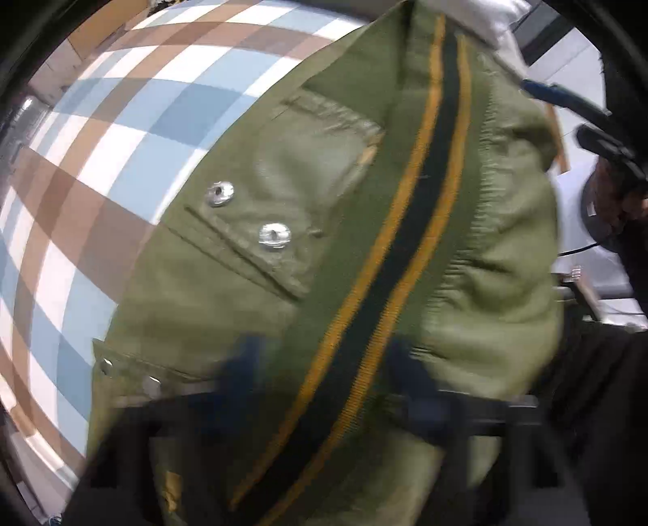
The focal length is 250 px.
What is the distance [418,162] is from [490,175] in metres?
0.055

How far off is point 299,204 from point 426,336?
9.1 centimetres

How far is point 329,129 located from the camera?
0.435ft

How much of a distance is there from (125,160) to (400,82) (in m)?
0.214

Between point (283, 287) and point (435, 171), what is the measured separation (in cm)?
10.6

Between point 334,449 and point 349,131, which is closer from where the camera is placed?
point 334,449

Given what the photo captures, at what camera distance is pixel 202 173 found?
128 millimetres

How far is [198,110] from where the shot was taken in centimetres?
13.7

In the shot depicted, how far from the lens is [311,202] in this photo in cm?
12.6

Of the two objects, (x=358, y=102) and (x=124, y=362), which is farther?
(x=358, y=102)

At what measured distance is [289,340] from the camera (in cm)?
10.9

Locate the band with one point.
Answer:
[405, 243]

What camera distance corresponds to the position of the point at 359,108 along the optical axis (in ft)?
0.452

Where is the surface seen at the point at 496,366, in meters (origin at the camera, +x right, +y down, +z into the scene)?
(0.089, 0.047, 0.100)

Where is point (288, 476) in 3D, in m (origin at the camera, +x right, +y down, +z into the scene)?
(-0.017, 0.096, 0.091)

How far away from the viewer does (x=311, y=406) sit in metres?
0.099

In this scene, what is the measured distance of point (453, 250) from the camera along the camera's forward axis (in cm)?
11.8
